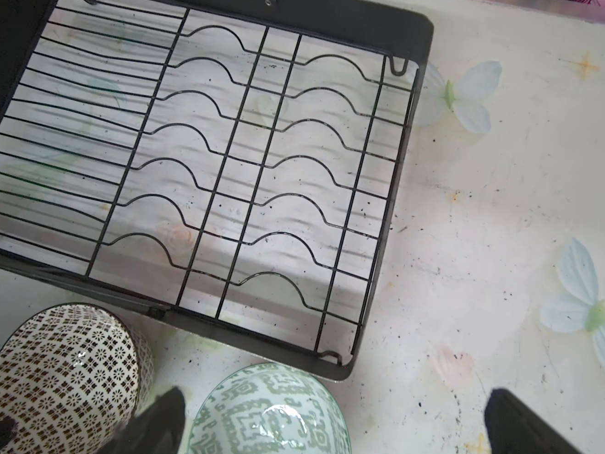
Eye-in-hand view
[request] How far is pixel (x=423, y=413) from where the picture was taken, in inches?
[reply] around 10 in
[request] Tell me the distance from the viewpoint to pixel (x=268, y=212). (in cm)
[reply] around 30 cm
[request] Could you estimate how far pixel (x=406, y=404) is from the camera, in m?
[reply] around 0.26 m
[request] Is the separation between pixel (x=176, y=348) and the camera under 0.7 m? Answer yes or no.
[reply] yes
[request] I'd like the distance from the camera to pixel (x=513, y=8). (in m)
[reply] around 0.32 m
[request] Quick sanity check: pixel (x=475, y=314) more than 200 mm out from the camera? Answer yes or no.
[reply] yes
